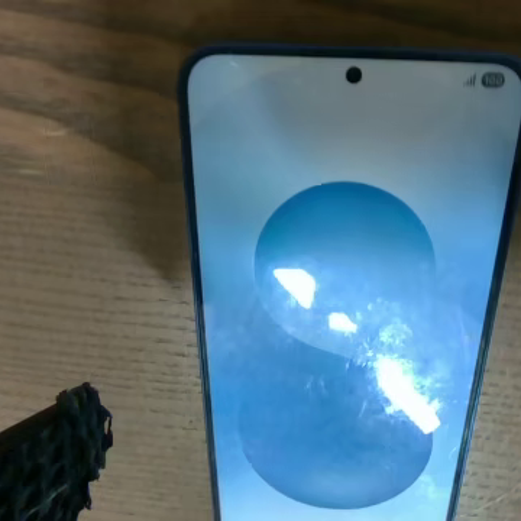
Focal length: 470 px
[INFO] end effector to the phone at (355, 145) axial: 3 cm.
[INFO] the phone at (355, 145) vertical offset from gripper line, tool frame: 5 cm up.
